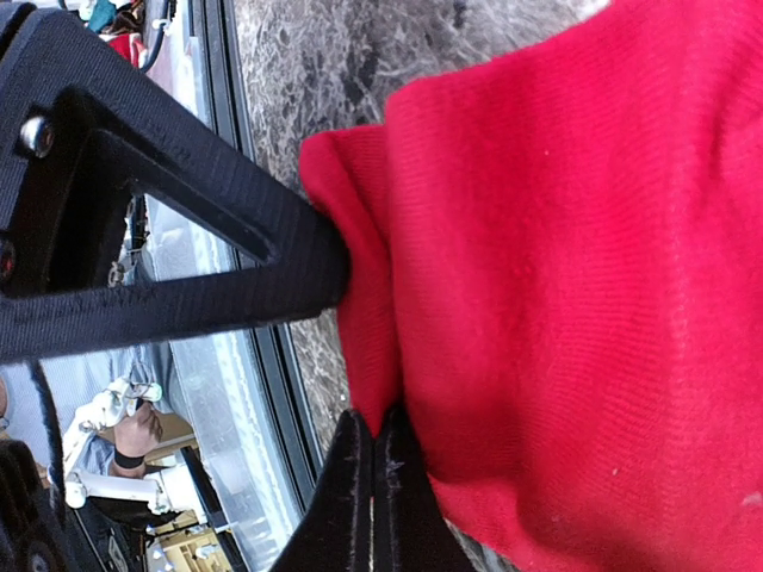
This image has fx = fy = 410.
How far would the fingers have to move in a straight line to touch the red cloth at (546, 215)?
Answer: 5.4 centimeters in a straight line.
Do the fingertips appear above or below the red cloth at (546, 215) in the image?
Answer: The fingertips appear below the red cloth at (546, 215) in the image.
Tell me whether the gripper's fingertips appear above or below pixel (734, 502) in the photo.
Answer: In the photo, the gripper's fingertips are above pixel (734, 502).
